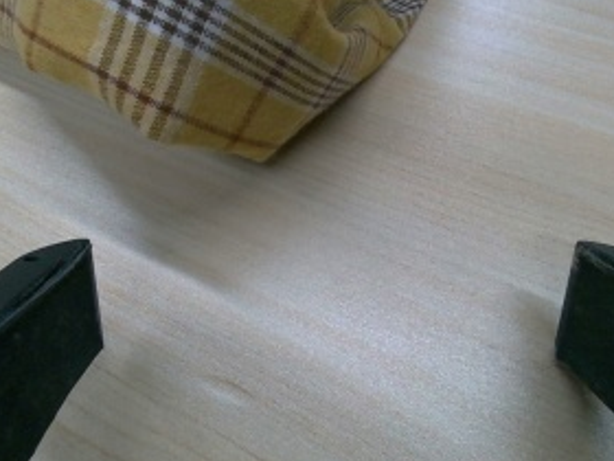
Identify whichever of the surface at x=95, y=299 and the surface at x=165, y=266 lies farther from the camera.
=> The surface at x=165, y=266
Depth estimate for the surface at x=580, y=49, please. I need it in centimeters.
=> 14.1 cm
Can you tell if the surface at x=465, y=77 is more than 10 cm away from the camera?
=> Yep
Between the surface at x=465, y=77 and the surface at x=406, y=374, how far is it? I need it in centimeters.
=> 8.5 cm
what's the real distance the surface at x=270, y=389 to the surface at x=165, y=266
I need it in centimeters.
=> 3.8 cm
